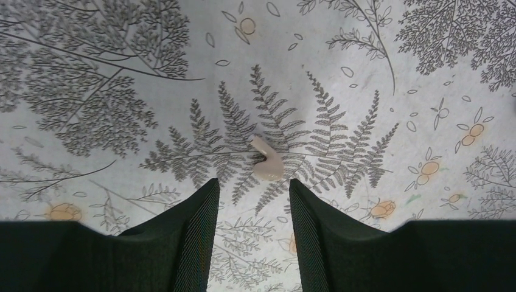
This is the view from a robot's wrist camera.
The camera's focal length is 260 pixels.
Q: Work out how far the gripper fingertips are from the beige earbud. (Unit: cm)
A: approximately 2.0cm
